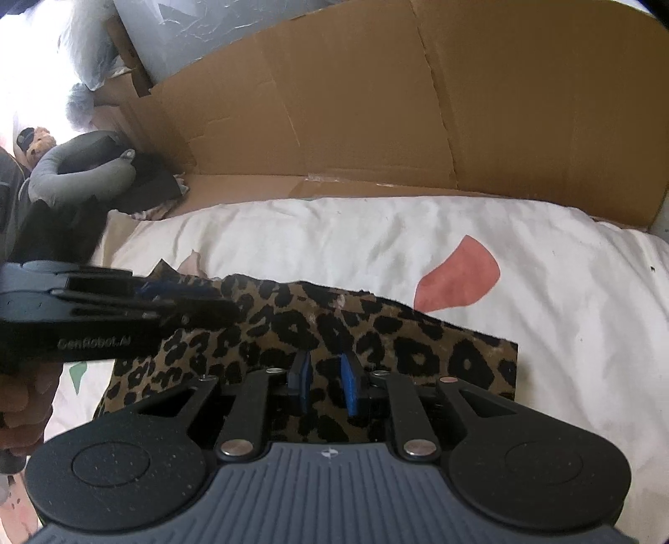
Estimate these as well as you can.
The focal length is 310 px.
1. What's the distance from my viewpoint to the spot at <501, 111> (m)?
I'd estimate 0.190 metres.
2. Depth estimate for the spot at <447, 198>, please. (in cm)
26.4 centimetres, roughly.
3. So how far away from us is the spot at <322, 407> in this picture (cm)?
That's 15.7 centimetres.
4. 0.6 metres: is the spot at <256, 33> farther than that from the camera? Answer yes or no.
No.
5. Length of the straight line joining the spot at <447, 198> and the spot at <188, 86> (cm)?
Looks like 40.5 centimetres.
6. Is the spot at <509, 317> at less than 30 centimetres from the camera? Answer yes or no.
Yes.
